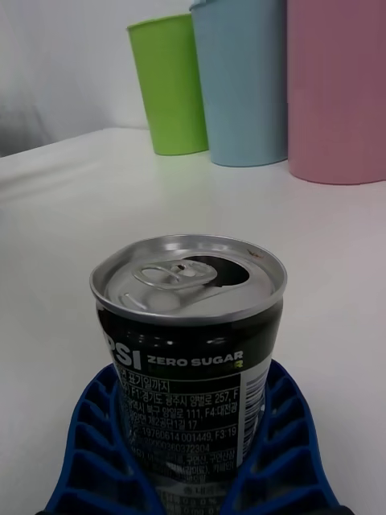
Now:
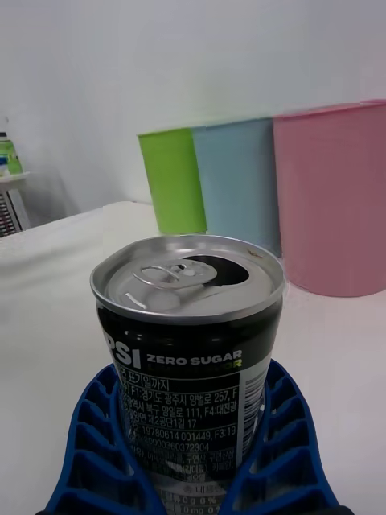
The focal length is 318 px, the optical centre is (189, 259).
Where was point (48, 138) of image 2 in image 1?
[19, 61]
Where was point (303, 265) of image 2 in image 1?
[312, 154]
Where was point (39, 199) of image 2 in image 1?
[14, 137]
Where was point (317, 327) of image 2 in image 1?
[328, 207]
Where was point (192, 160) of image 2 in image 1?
[189, 56]
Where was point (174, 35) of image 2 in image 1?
out of view
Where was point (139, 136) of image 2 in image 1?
[129, 29]
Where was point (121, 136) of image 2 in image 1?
[104, 49]
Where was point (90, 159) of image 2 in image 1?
[69, 83]
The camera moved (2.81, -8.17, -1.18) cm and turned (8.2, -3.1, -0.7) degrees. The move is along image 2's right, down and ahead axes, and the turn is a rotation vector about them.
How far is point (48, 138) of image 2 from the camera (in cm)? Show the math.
Same point in image 1: (19, 61)
Lens distortion: too large to triangulate
Estimated depth ~ 156.8 cm
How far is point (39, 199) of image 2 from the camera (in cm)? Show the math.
Same point in image 1: (14, 137)
Lens distortion: small
With the camera's turn undone = (14, 137) rotated by (-8.2, 3.1, 0.7) degrees = (44, 187)
Disparity in y = 187 - 199 = -12 px
Pixels from centre = 187 - 259 = -72 px
Depth = (focal length * move down - pixels from centre * move ahead) / disparity = (318 * (-8.17) - (-72) * (-1.18)) / (-12) = (-2598.06 - 84.96) / (-12) = -2683.02 / (-12) = 223.6 cm
